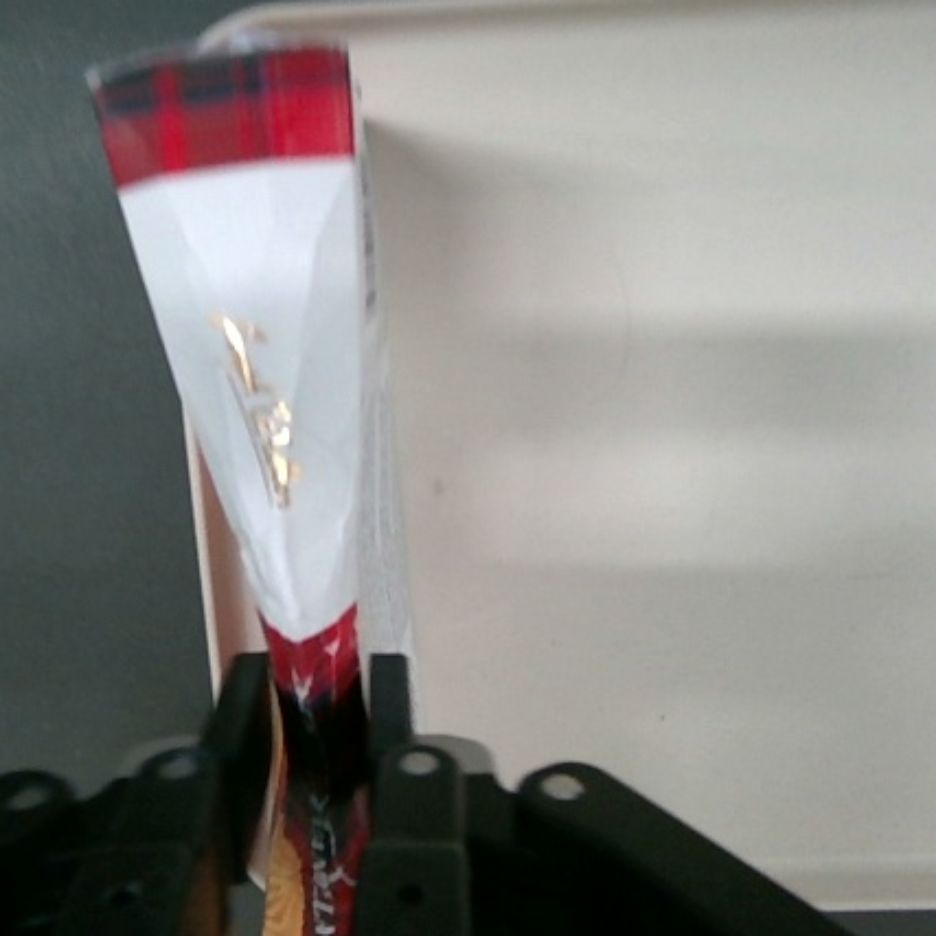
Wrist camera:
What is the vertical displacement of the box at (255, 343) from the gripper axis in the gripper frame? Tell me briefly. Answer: A correction of 69 millimeters up.
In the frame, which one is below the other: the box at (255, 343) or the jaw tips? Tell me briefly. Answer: The jaw tips appear below the box at (255, 343) in the frame.
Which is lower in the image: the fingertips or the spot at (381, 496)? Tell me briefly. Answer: The fingertips are lower in the image.
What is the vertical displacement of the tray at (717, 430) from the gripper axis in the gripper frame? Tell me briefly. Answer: A correction of 39 millimeters up.
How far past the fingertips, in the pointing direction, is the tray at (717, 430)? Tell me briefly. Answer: Roughly 71 millimeters ahead of the tips.
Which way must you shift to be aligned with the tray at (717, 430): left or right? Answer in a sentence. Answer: It's right for the tray at (717, 430).
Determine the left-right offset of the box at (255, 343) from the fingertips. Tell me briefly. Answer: Something like 5 millimeters left.
